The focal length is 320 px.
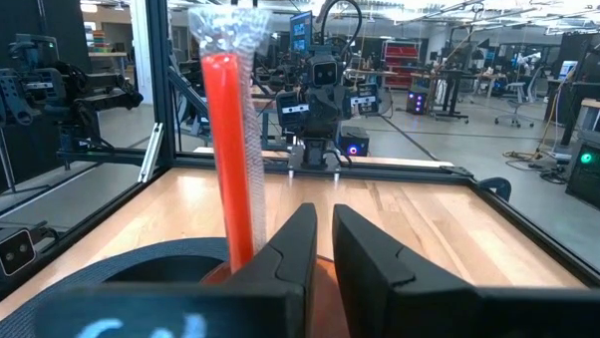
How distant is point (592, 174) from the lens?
102.84 inches

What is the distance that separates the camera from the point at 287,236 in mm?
77

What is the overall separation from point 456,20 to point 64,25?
452.1 cm

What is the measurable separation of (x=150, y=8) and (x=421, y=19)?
4.465 meters

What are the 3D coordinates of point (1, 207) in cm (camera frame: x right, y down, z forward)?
(-189.6, 24.7, 197.7)

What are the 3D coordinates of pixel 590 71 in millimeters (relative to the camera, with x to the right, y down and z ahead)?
(2824, -949, 3173)

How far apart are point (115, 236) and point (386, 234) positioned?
500 millimetres

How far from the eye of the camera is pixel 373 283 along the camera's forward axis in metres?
0.068

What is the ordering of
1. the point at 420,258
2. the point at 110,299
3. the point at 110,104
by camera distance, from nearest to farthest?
the point at 110,299
the point at 420,258
the point at 110,104

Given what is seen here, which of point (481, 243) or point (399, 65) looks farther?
point (399, 65)

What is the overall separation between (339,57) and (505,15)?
483.5cm

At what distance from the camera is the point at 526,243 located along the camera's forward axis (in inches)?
20.94

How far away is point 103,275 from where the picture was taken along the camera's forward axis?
37.8cm

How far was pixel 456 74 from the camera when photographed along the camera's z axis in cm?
450.6

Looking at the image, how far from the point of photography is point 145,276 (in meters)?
0.393

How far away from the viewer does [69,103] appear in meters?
0.713

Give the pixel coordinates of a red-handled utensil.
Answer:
(228,141)

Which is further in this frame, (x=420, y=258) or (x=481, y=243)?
(x=481, y=243)
